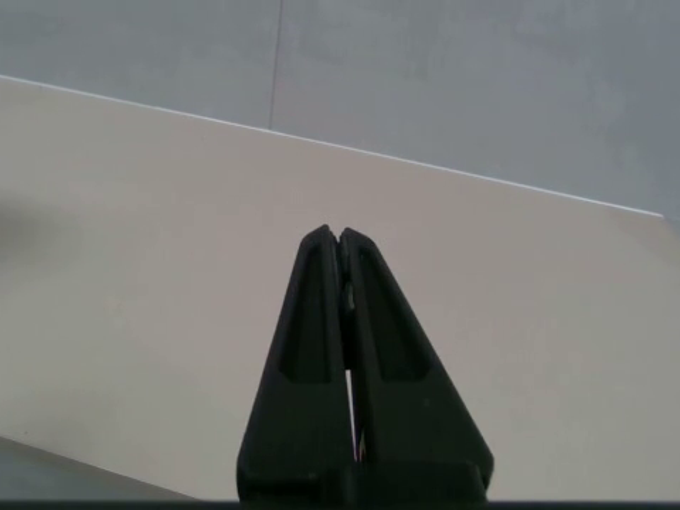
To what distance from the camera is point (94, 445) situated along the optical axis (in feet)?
0.855

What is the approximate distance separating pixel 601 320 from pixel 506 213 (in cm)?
15.8

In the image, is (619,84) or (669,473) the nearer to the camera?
(669,473)

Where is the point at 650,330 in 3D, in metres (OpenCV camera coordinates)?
(0.258, 0.063, 0.407)

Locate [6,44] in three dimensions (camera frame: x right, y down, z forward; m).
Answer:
(-0.579, -0.365, 0.759)

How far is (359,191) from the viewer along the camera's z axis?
51.8 cm

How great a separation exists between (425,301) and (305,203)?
16.8 centimetres

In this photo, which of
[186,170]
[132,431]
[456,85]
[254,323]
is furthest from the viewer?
[456,85]

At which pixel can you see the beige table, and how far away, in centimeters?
[138,296], 35.4 centimeters

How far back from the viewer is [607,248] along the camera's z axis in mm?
494

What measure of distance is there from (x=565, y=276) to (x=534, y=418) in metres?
0.174

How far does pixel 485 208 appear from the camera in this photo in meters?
0.522

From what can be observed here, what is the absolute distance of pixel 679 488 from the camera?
299 mm

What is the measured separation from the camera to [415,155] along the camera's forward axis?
0.714 m

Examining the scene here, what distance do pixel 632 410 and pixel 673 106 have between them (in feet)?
1.500

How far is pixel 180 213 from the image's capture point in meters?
0.446

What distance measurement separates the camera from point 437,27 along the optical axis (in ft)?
2.008

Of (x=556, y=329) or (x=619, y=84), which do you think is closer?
(x=556, y=329)
